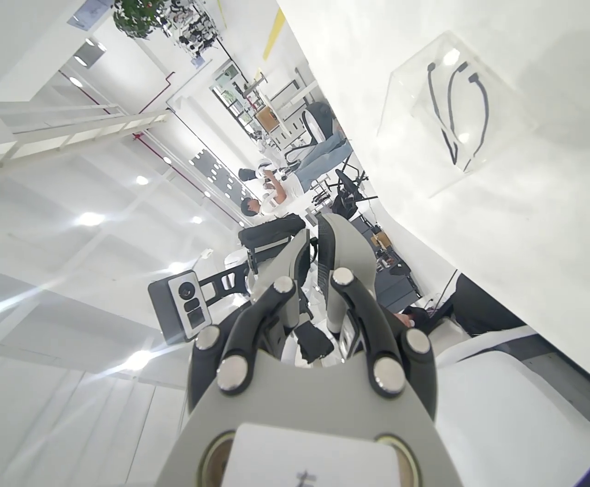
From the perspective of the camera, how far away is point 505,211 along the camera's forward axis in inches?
7.47

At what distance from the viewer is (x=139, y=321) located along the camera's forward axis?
3323 millimetres

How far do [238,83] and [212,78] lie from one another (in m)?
0.760

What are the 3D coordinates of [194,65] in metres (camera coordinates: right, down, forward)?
(-2.891, -3.958, 5.012)

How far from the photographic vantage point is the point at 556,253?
168 millimetres

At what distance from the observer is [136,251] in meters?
3.829

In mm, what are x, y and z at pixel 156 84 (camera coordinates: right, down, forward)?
(-3816, -3499, 5016)

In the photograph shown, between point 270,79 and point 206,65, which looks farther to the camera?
point 206,65

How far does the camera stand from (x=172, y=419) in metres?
3.239

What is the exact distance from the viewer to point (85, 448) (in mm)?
2691

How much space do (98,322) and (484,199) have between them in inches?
183.52

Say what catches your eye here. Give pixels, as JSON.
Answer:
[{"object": "small clear box", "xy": [457, 110]}]

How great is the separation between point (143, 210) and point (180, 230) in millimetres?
777

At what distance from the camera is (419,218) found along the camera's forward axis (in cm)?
39.2

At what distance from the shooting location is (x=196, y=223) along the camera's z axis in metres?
5.165

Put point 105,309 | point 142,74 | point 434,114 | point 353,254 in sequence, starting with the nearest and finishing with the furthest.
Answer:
point 353,254
point 434,114
point 105,309
point 142,74

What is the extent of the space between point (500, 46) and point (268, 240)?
8.47 inches

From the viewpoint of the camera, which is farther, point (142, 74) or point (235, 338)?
point (142, 74)
